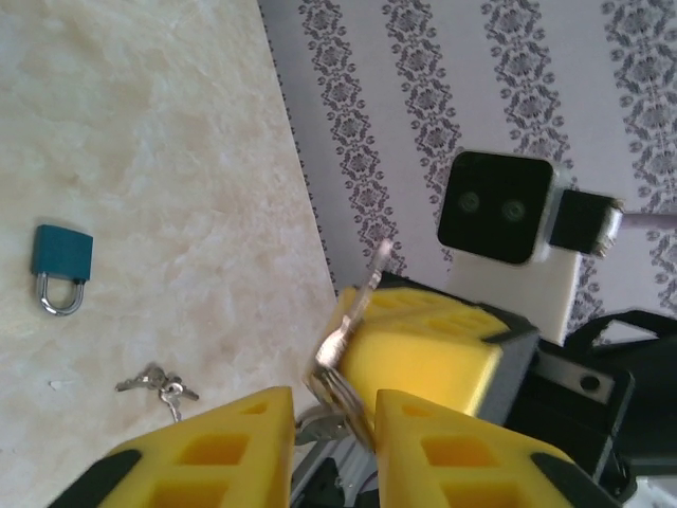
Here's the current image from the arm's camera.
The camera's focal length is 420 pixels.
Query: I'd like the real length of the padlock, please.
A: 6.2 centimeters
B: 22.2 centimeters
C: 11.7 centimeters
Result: A
